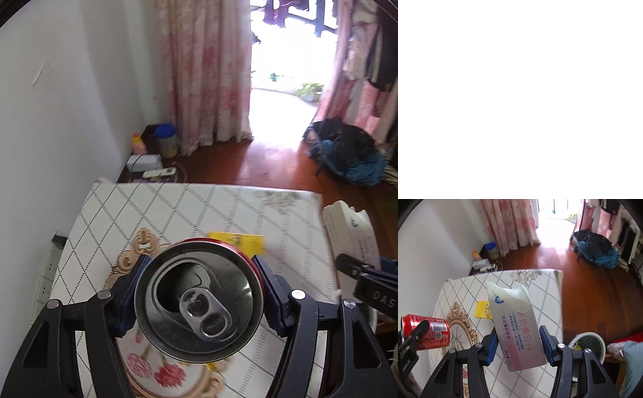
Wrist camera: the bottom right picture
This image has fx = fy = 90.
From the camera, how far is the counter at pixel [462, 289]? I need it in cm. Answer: 33.6 cm.
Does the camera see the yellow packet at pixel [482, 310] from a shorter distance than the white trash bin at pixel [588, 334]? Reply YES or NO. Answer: YES.
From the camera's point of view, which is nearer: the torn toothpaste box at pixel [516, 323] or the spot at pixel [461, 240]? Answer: The torn toothpaste box at pixel [516, 323].
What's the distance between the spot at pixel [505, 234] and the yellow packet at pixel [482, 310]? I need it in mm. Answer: 856 mm.
